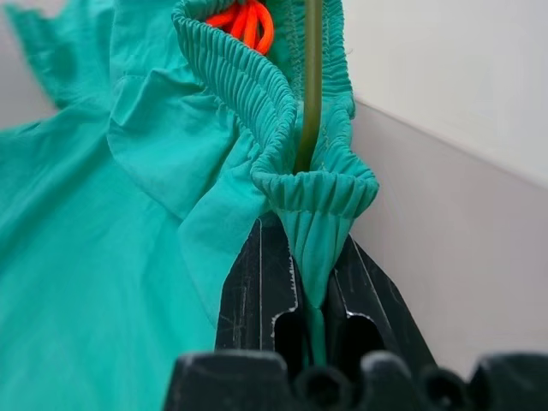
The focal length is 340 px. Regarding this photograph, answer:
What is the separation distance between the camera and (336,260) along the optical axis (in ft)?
0.215

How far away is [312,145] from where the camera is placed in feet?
0.276

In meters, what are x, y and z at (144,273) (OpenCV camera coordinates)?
(-0.069, 0.037, 0.185)

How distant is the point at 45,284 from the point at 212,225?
0.438 feet

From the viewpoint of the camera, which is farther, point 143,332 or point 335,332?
point 143,332

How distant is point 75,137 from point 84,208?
5.2cm

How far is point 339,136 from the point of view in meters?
0.082

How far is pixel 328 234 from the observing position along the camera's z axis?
65mm

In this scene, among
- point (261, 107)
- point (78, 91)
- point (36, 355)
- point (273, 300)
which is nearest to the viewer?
point (273, 300)

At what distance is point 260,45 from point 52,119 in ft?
0.559

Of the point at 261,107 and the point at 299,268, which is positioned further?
the point at 261,107

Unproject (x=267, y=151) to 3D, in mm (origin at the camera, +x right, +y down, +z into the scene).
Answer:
(-1, -13, 80)

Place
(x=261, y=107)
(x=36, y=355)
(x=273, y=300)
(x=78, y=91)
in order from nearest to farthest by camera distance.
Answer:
(x=273, y=300) < (x=261, y=107) < (x=36, y=355) < (x=78, y=91)

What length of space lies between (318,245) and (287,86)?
2.15 inches

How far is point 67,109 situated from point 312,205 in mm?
228

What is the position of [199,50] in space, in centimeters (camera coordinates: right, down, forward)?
(-2.6, -5.6, 12.3)

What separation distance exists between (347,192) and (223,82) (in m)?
0.083

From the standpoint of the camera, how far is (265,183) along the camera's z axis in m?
0.068

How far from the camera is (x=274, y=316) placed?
58 mm

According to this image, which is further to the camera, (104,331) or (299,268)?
(104,331)

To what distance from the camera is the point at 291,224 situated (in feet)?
0.222

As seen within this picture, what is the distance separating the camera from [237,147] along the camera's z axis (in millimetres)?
129

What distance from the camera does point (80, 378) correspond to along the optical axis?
167 mm
